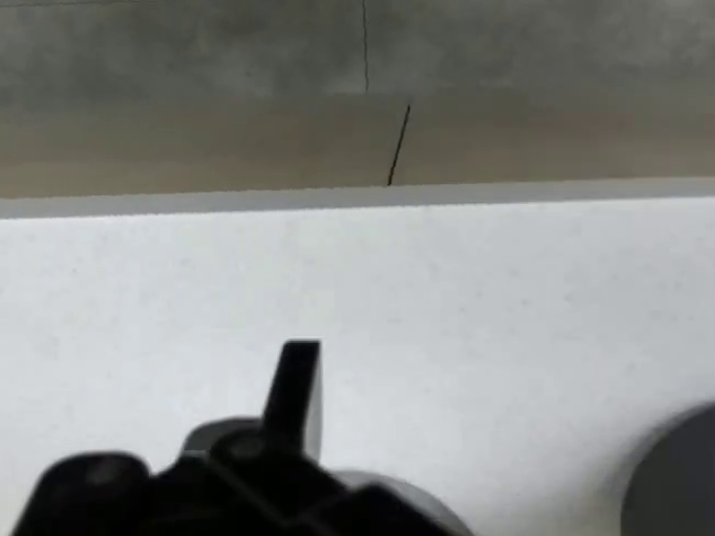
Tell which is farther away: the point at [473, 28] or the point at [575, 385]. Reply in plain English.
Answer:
Farther: the point at [473, 28]
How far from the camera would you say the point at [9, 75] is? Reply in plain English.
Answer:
I'd estimate 1.317 metres.
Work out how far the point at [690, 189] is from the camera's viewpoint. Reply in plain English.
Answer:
Depth: 0.353 metres.
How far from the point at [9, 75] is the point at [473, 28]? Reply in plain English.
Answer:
Close to 0.735 metres.
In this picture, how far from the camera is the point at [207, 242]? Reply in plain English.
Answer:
0.372 metres.
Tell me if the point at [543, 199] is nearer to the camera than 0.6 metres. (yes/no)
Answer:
yes
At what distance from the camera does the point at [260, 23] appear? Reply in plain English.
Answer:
Depth: 1.246 metres.
